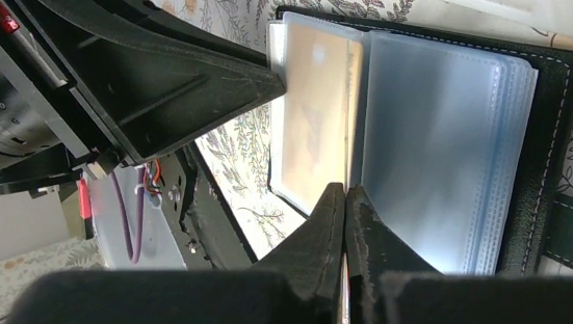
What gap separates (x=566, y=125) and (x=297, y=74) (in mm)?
120

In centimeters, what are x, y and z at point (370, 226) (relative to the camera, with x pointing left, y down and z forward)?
(-1.9, 1.5, 10.0)

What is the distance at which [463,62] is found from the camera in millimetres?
132

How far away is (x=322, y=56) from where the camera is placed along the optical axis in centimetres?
18.8

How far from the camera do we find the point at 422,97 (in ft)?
0.487

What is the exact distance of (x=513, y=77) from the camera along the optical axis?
118 mm

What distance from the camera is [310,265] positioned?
8.1cm

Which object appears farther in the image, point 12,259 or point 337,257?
point 12,259

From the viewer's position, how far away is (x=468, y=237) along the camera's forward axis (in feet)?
0.473

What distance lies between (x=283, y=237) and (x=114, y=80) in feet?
0.420

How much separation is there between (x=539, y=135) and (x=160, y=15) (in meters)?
0.188

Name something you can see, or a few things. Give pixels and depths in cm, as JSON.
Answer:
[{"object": "sleeves", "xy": [440, 149], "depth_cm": 14.7}]

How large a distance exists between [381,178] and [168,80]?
0.111 meters

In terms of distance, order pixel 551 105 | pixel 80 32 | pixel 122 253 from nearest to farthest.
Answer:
pixel 551 105, pixel 80 32, pixel 122 253

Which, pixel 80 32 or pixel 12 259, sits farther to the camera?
pixel 12 259

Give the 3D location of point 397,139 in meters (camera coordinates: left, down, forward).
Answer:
(-0.042, -0.008, 0.164)

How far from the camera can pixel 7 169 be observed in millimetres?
345

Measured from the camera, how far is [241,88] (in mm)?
216
